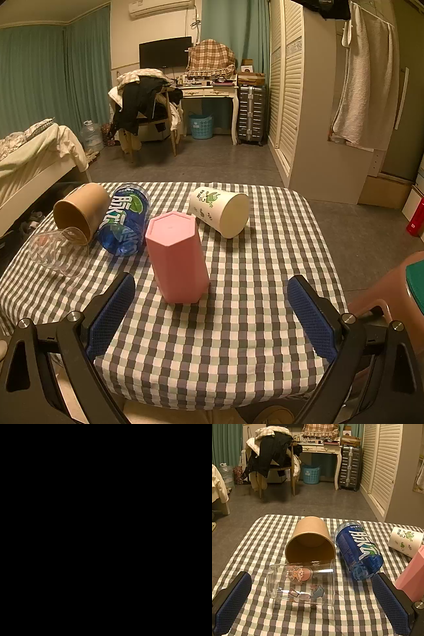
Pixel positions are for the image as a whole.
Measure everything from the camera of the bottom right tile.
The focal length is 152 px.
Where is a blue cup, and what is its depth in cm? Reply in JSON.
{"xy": [357, 550], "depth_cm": 24.7}
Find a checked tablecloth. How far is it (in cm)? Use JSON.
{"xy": [317, 633], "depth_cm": 17.9}
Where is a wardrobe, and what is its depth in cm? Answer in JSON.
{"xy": [386, 448], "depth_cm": 136.0}
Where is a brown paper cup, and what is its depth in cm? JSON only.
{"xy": [310, 539], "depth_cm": 30.6}
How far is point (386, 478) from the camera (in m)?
1.408
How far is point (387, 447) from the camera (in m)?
1.333
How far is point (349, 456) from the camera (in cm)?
205.2
